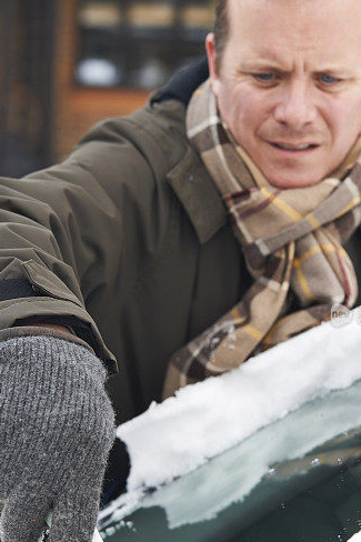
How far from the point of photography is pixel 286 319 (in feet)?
5.81

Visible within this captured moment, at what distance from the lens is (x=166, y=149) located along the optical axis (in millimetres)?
1867

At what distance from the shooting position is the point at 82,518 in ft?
3.28

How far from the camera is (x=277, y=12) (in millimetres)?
1718

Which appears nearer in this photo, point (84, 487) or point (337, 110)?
point (84, 487)

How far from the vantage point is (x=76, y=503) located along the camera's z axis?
100 centimetres

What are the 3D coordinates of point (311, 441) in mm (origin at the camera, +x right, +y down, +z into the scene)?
(162, 210, 1191)

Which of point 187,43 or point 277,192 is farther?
point 187,43

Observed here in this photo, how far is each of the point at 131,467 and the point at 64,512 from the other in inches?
11.9

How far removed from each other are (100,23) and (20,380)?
10640 mm

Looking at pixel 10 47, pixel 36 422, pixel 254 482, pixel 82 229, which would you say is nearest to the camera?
pixel 36 422

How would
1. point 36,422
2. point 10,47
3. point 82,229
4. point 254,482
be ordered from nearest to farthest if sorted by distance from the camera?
point 36,422 → point 254,482 → point 82,229 → point 10,47

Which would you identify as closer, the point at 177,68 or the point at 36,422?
the point at 36,422

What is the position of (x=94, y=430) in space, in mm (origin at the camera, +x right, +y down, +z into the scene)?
(-89, 165, 1007)

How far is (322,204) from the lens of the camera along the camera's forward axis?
179cm

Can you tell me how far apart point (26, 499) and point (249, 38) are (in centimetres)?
105

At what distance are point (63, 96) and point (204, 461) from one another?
1005 centimetres

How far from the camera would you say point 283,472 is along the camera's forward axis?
1.17 m

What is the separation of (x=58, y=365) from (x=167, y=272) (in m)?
0.81

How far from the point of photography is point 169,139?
1887 millimetres

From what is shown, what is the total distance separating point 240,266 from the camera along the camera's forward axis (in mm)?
1867

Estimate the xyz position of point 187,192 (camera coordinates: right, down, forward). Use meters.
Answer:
(0.01, -0.14, 1.81)

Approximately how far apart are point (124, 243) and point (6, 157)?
27.1ft
